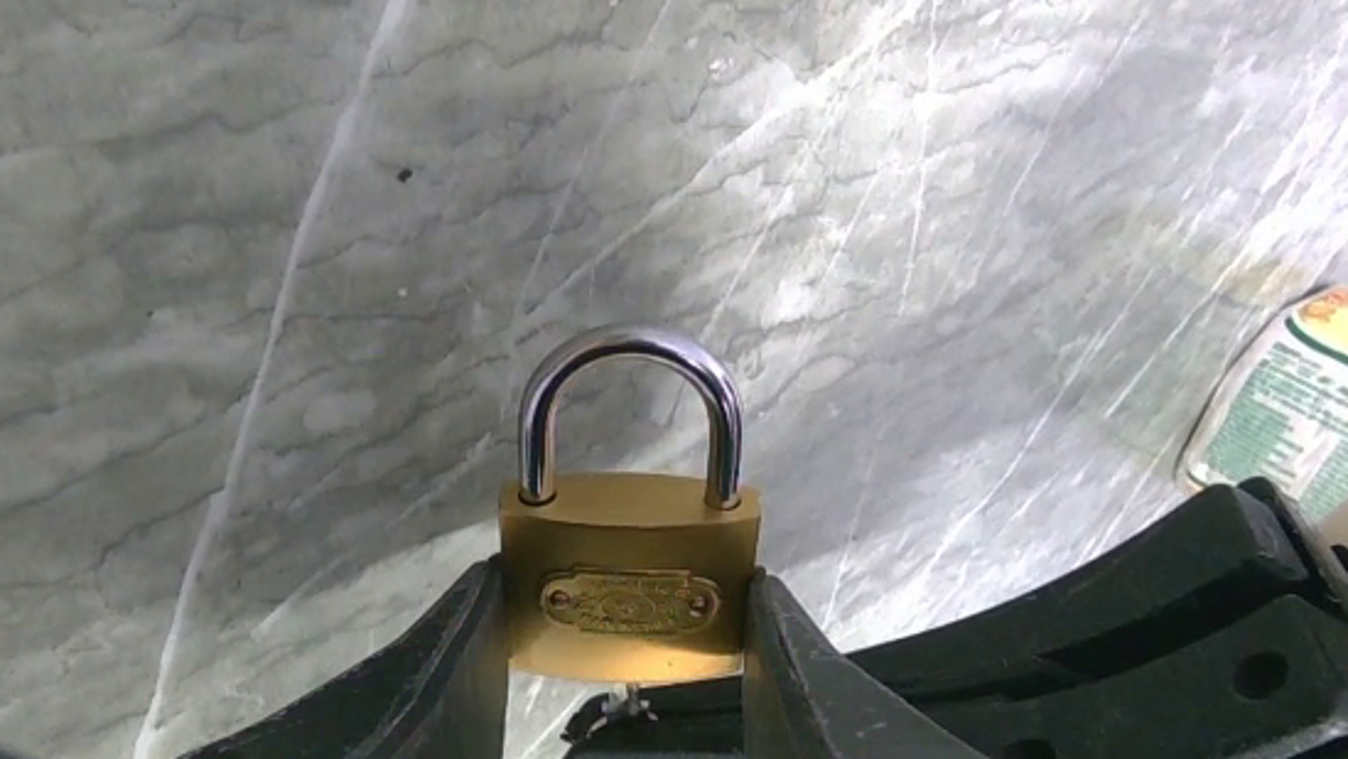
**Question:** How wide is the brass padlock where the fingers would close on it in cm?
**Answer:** 3.7cm

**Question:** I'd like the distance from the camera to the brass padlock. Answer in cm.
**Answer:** 13.6cm

